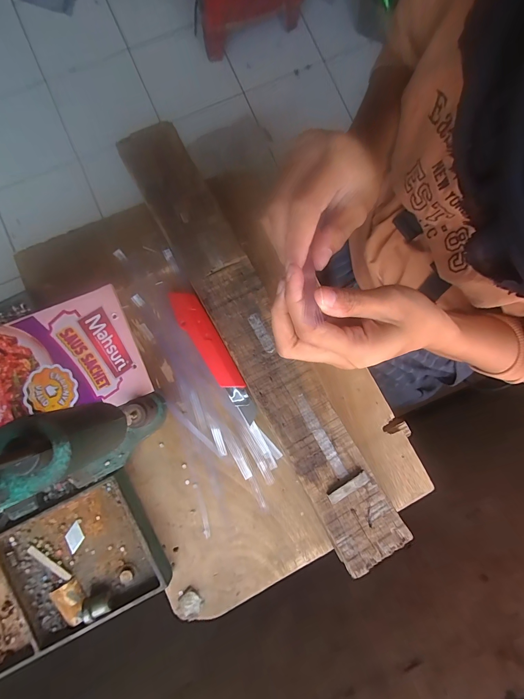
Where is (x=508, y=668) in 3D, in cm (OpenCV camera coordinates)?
(22.1, 28.5, 28.3)

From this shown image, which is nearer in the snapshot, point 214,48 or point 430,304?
point 430,304

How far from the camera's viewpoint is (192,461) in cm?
36.0

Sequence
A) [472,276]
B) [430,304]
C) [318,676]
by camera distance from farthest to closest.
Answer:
[318,676]
[472,276]
[430,304]

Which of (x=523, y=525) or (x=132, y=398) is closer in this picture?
(x=132, y=398)

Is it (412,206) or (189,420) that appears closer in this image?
(412,206)

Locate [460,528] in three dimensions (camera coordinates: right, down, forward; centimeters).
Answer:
(29.5, 26.6, 47.0)

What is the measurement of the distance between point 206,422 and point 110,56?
1376mm

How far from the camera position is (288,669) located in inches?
14.43

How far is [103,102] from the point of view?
1.176m

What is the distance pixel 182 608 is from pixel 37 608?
146 millimetres

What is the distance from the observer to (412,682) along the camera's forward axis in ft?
0.999

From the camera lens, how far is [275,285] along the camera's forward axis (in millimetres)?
398

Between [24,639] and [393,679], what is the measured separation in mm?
373

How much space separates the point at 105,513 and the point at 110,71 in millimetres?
1429

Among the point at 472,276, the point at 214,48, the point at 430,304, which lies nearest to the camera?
the point at 430,304

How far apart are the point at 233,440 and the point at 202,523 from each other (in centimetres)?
9.5

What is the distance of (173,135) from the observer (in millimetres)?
354

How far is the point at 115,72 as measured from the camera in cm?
111.9

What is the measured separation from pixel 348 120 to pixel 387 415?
3.847 feet

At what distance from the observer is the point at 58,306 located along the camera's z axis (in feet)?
1.101

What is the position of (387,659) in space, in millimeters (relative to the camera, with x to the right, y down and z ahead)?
(132, 326, 333)

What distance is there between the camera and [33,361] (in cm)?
32.7
